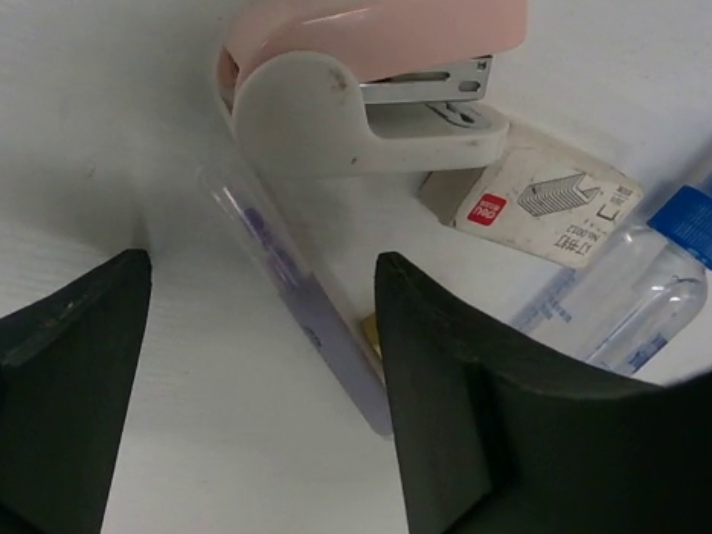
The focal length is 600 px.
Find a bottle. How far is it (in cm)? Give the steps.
Pixel: (610, 313)
Edges: (640, 225), (705, 301)
Apparent size = √((705 − 640)² + (301 − 225)²) = 100 px
Physical size ≈ 2.8 cm
Distance = focal length × physical size / apparent size = 600 × 2.8 / 100 = 16.8 cm
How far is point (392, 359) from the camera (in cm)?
12.2
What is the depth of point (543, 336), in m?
0.185
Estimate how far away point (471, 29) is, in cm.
11.3
